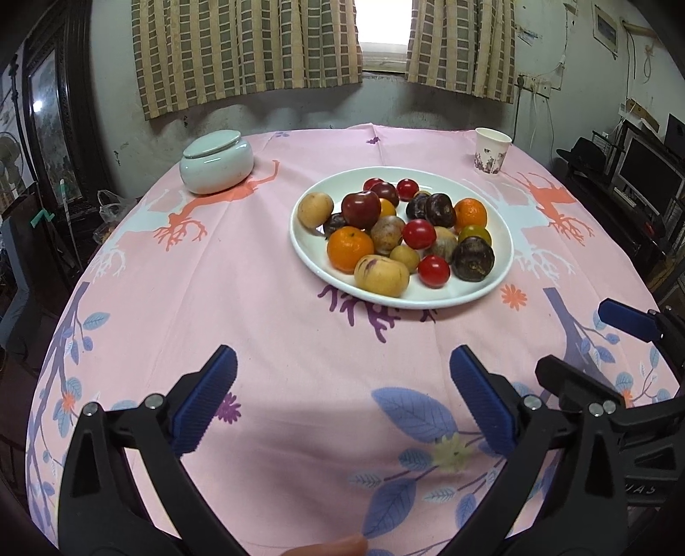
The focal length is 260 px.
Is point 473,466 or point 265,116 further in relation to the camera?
point 265,116

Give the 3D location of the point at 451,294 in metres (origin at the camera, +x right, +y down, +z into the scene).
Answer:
(0.104, 0.022, 0.237)

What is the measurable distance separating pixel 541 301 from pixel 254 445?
1.022 ft

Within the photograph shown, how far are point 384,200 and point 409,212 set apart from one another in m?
0.036

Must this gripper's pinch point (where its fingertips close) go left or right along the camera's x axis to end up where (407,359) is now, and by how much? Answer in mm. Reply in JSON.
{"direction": "right", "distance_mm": 54}

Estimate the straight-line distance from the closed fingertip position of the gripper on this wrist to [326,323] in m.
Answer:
0.099

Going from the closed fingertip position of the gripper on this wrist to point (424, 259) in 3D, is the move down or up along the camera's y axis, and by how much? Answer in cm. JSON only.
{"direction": "up", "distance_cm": 4.6}

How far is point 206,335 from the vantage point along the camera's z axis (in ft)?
0.710

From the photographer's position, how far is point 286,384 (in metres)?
0.190

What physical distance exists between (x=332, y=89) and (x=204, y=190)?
0.769 metres

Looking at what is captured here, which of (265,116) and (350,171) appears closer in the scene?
(350,171)

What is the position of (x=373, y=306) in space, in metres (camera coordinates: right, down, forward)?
(0.028, 0.032, 0.234)

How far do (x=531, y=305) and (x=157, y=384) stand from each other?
14.92 inches

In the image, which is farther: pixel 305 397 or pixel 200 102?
pixel 200 102

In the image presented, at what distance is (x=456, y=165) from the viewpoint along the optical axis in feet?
1.445

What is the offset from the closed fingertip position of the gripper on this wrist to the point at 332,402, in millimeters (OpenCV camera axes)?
(-7, 64, 50)

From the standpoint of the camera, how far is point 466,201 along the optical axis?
27.6 cm

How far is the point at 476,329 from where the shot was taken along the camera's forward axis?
0.713 ft

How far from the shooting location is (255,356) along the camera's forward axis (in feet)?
0.676

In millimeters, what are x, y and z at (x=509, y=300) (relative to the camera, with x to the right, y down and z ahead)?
(178, 30, 237)

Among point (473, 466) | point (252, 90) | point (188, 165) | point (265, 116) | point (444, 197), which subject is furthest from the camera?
point (265, 116)

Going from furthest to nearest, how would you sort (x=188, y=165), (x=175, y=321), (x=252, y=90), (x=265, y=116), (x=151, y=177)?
1. (x=151, y=177)
2. (x=265, y=116)
3. (x=252, y=90)
4. (x=188, y=165)
5. (x=175, y=321)

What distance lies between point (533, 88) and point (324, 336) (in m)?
1.390

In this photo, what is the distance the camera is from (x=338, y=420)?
0.171 m

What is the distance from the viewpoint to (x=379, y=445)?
0.512ft

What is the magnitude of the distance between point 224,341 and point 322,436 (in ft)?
0.390

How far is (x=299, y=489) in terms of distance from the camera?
132 mm
